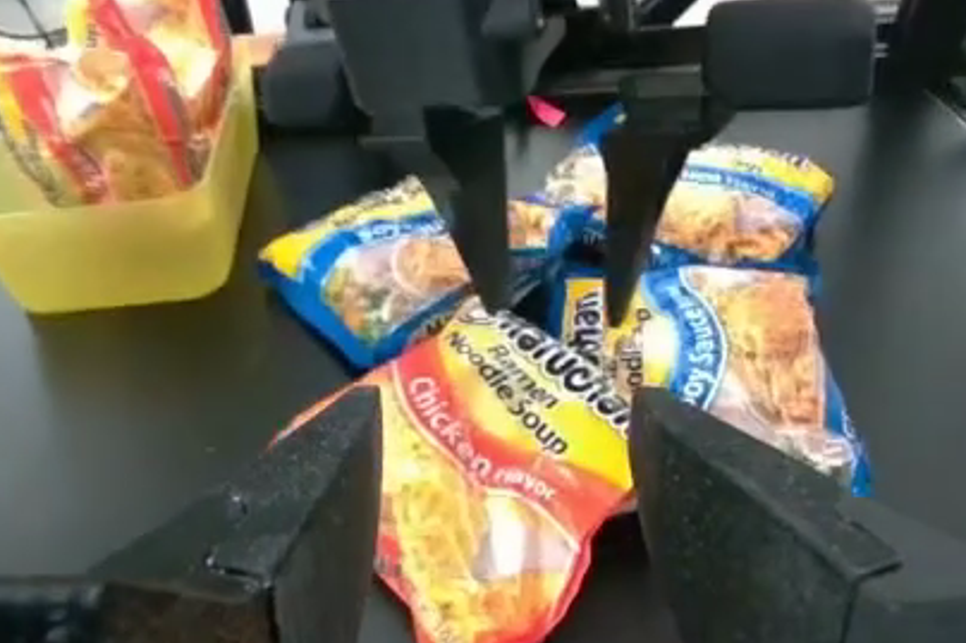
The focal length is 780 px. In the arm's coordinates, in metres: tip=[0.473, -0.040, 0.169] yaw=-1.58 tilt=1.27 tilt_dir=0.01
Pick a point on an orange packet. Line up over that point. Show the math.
Orange packet: at (491, 493)
Going straight down, the gripper lands: below the picture
Offset right in the picture ≈ -0.002 m
Offset up in the picture ≈ 0.082 m
Picture right, in the arm's axes = (cos(yaw), sin(yaw)) = (cos(-1.58), sin(-1.58)) = (-0.009, -1.000)
Picture up, in the arm's axes = (-sin(yaw), cos(yaw)) = (1.000, -0.009)
Move = offset right × picture right + offset up × picture up = -0.002 × (-0.009, -1.000) + 0.082 × (1.000, -0.009) = (0.082, 0.001) m
Goal = tip + move = (0.473, -0.040) + (0.082, 0.001) = (0.555, -0.039) m
Length of the move = √(0.082² + 0.001²) = 0.082 m
Lined up before the move (within 0.02 m)? 0.082 ≥ 0.02, so no
